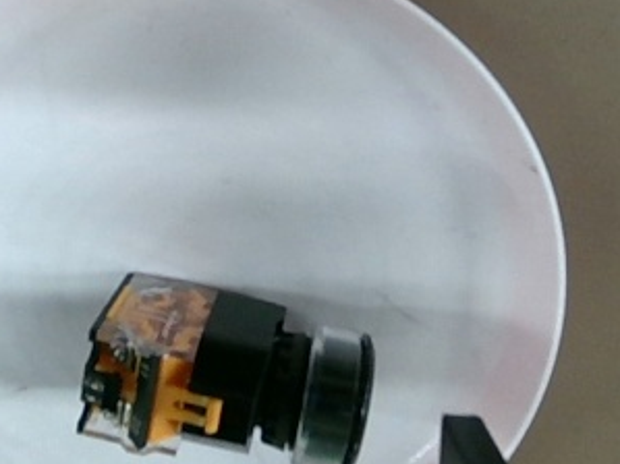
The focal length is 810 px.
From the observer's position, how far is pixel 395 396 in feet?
0.752

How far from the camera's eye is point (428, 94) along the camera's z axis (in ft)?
0.638

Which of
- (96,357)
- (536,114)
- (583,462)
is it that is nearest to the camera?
(96,357)

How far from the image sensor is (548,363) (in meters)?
0.212

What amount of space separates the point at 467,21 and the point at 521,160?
3.6 centimetres

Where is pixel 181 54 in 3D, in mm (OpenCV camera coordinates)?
(-31, -43, 189)

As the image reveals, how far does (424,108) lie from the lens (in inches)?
7.76

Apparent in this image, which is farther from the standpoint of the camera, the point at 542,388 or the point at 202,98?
the point at 542,388

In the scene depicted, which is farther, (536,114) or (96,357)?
(536,114)

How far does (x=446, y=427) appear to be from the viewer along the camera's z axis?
147 mm

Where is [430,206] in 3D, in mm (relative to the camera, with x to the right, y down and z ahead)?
(31, -7, 210)

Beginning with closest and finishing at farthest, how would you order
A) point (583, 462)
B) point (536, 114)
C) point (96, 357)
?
1. point (96, 357)
2. point (536, 114)
3. point (583, 462)

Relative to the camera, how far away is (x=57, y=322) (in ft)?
0.702

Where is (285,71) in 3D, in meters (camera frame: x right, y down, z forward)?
(-0.006, -0.039, 0.193)

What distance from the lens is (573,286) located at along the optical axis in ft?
0.742

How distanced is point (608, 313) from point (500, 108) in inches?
2.99

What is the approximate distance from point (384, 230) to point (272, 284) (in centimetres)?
3.3

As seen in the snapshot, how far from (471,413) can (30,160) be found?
0.134 metres

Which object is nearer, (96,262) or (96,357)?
(96,357)

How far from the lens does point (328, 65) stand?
0.631 feet

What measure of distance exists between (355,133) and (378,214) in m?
0.023

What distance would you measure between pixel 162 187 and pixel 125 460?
0.082 m

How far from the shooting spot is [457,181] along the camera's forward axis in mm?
206
